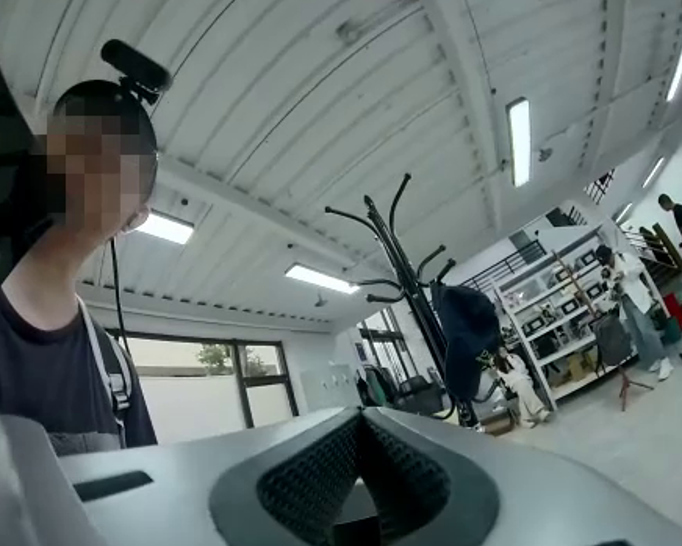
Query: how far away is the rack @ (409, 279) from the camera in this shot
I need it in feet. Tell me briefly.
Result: Estimated at 2.0 feet.
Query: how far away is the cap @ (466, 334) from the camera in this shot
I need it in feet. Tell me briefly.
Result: Estimated at 1.4 feet.
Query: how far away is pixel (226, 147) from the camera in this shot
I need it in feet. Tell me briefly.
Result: Estimated at 5.0 feet.
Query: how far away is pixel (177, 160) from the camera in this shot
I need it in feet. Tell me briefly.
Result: Estimated at 4.7 feet.
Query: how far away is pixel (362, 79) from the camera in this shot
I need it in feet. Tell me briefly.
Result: Estimated at 4.5 feet.
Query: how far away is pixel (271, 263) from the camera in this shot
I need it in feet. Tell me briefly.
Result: Estimated at 9.1 feet.
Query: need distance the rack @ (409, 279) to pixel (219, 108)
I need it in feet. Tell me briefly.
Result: Estimated: 5.2 feet.
